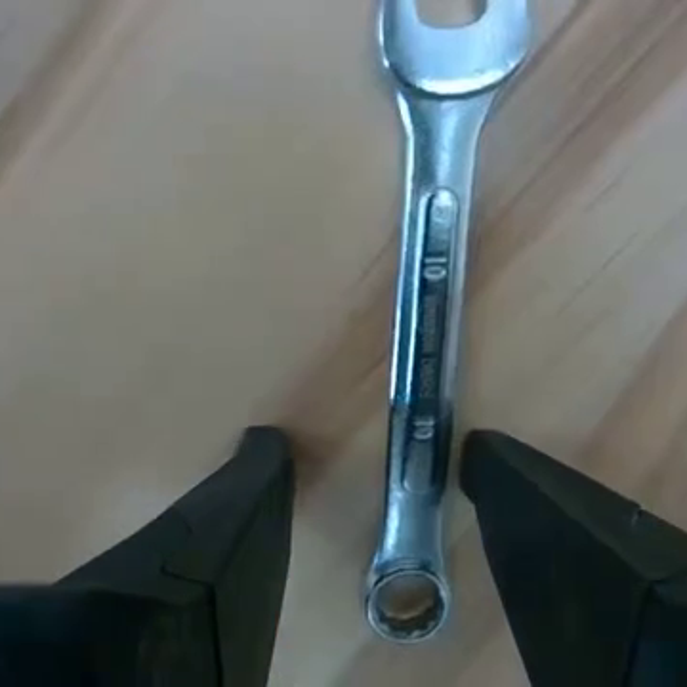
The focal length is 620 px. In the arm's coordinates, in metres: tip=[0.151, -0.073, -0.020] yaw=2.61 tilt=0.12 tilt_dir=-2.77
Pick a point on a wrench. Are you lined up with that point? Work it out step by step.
Wrench: pixel (418, 327)
Going straight down, the gripper lands at: (387, 457)
Error right in the picture ≈ 0.002 m
Error up in the picture ≈ 0.026 m
Picture right, in the arm's axes = (cos(yaw), sin(yaw)) = (cos(2.61), sin(2.61)) = (-0.862, 0.507)
Picture up, in the arm's axes = (-sin(yaw), cos(yaw)) = (-0.507, -0.862)
Move = error right × picture right + error up × picture up = 0.002 × (-0.862, 0.507) + 0.026 × (-0.507, -0.862) = (-0.015, -0.021) m
Goal = tip + move = (0.151, -0.073) + (-0.015, -0.021) = (0.136, -0.094) m
Distance to move = √((-0.015)² + (-0.021)²) = 0.026 m
Lined up (within 0.02 m)? 0.026 ≥ 0.02, so no
